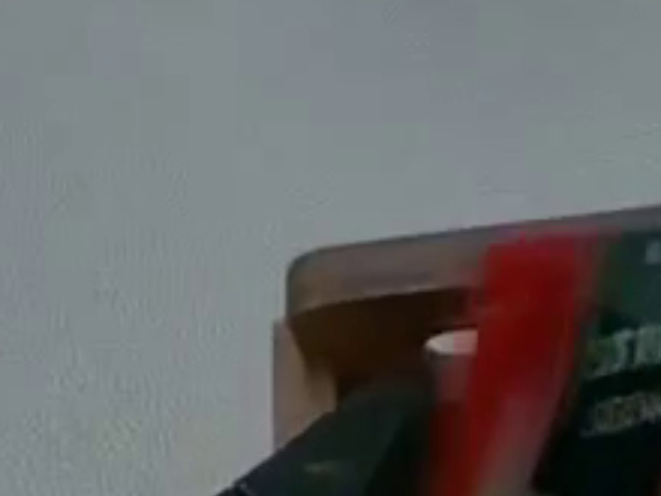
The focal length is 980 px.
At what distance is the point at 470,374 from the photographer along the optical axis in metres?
0.088

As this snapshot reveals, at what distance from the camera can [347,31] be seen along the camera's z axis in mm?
226

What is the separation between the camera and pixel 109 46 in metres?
0.236

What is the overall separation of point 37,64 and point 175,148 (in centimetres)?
4.5

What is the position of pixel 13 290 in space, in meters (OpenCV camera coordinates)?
(-0.061, 0.008, 0.202)

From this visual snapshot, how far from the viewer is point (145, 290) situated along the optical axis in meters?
0.196

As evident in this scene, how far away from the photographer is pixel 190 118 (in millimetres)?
219

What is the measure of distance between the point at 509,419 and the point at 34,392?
122 mm

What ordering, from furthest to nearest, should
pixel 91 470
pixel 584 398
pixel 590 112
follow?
pixel 590 112 > pixel 91 470 > pixel 584 398

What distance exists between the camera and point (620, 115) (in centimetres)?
20.0

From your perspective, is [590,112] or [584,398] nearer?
[584,398]

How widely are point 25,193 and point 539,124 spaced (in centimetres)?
10.9

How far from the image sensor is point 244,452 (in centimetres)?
17.4

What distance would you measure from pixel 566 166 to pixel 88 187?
0.100 metres

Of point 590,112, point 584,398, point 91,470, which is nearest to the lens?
point 584,398

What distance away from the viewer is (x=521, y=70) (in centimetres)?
21.1

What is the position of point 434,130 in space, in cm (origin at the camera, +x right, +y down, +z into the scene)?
(2.3, -2.5, 20.6)

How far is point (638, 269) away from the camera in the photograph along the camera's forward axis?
0.086 metres

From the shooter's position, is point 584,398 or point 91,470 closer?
point 584,398

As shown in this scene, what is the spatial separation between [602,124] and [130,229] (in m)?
0.099

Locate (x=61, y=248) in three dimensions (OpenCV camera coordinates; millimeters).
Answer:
(-52, 0, 205)

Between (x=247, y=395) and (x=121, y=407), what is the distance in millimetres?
23
